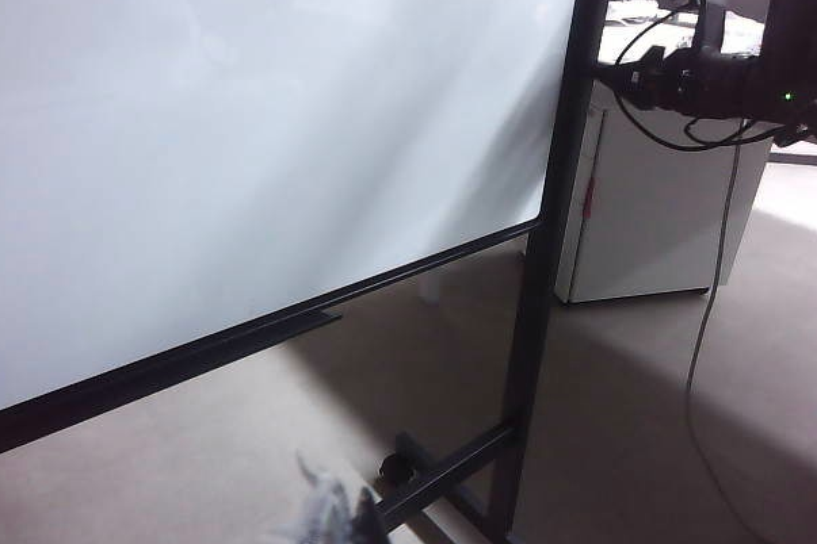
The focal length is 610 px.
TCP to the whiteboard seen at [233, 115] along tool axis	373 millimeters
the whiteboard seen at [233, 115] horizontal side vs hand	Left
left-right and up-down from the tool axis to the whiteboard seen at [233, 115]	119 millimeters to the left, 41 millimeters down
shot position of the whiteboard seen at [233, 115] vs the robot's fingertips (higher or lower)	Higher
